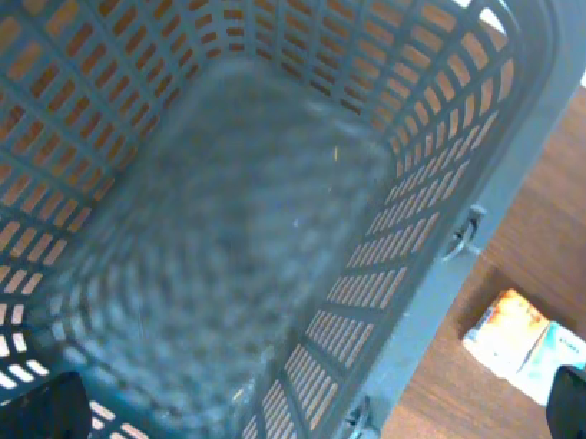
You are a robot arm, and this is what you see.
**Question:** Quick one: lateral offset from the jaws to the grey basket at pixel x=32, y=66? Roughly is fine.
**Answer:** I'd say 18 cm left.

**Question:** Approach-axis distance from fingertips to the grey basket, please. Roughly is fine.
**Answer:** I'd say 24 cm.

